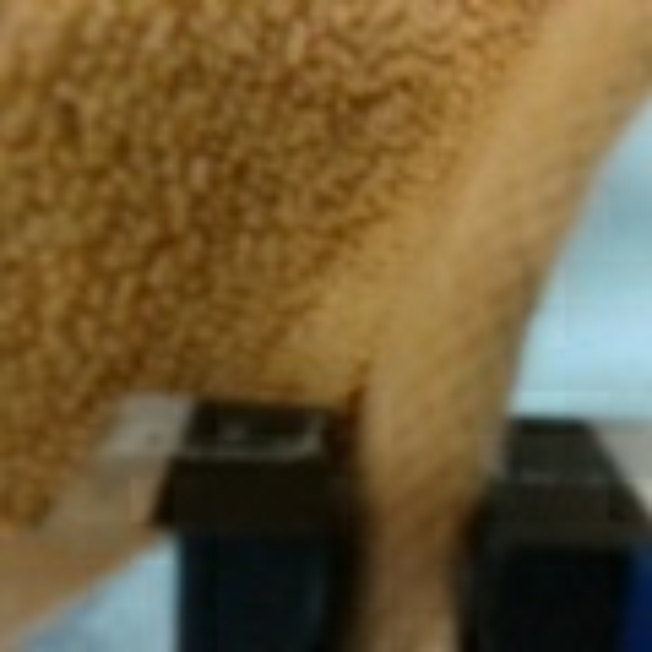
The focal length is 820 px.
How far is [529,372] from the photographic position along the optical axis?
13.3 centimetres

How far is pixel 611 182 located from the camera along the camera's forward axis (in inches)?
4.71

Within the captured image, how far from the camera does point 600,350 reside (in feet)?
0.437
